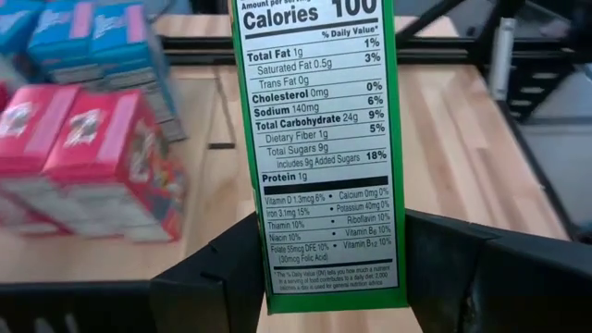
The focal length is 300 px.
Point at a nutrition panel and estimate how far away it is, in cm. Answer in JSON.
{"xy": [333, 287], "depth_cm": 9.2}
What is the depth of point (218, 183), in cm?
49.1
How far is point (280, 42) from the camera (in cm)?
8.1
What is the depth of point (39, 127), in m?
0.185
